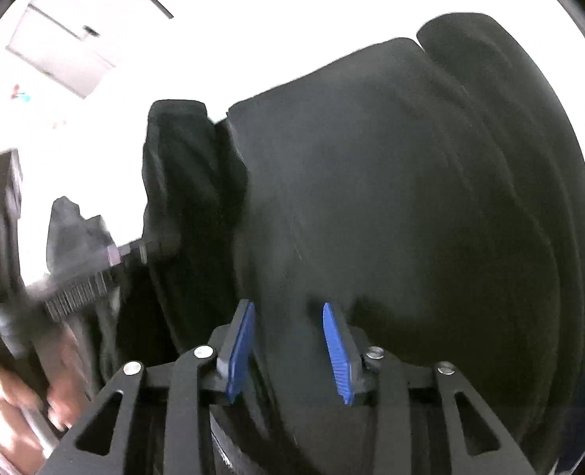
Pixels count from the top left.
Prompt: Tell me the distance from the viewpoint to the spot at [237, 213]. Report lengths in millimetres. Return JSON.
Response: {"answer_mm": 188}

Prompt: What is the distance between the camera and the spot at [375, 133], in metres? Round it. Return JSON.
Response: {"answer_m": 0.15}

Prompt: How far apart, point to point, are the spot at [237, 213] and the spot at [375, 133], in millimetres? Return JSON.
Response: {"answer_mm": 121}

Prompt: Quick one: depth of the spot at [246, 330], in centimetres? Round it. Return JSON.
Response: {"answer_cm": 10}

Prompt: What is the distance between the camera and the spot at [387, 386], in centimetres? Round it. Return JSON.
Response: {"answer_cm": 6}

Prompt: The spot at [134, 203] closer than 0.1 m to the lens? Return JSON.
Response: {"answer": false}

